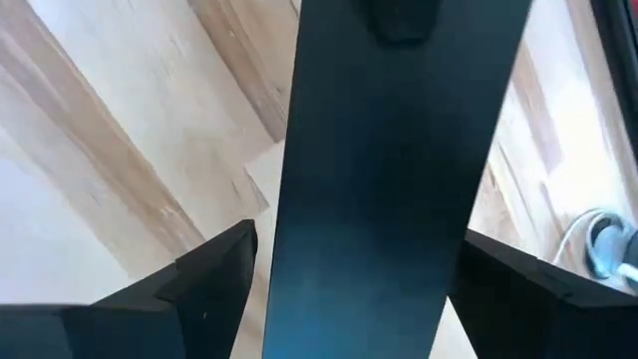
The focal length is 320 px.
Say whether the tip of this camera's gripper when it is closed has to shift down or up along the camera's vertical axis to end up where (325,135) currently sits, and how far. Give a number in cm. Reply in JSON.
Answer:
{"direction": "up", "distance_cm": 2.9}

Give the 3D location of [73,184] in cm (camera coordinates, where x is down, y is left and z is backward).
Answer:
(0.2, 13.4, -17.5)

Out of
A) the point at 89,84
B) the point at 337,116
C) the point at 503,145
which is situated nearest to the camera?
the point at 337,116

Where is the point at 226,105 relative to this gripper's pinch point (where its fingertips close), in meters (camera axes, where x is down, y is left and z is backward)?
(-0.066, 0.067, -0.093)

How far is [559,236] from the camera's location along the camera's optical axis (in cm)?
31.3

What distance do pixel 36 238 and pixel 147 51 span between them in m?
0.12

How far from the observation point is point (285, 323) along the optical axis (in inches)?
3.51

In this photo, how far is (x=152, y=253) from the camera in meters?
0.19

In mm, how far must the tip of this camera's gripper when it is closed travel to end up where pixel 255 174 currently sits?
118

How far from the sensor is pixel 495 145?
0.28 m

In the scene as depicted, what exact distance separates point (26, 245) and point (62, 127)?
66 mm

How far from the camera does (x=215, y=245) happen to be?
82mm

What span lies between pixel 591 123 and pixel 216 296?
16.00 inches

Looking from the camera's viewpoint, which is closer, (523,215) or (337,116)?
(337,116)

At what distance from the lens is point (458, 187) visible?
3.04 inches

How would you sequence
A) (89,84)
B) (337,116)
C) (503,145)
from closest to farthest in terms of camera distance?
(337,116) → (89,84) → (503,145)

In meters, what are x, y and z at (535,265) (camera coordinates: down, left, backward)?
(0.019, -0.050, -0.073)

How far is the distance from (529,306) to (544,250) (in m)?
0.30

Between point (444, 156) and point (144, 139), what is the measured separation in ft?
0.56

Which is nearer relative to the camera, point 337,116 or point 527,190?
point 337,116

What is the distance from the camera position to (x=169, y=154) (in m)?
0.19

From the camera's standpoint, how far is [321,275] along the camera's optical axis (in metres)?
0.09

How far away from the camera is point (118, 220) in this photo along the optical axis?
0.18m

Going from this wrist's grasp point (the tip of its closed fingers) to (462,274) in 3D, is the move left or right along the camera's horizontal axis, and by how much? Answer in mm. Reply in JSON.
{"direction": "right", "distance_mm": 29}

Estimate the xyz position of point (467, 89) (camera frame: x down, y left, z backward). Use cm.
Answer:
(-2.0, -3.3, -7.0)

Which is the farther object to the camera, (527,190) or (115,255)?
(527,190)

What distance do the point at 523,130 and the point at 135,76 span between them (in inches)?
12.45
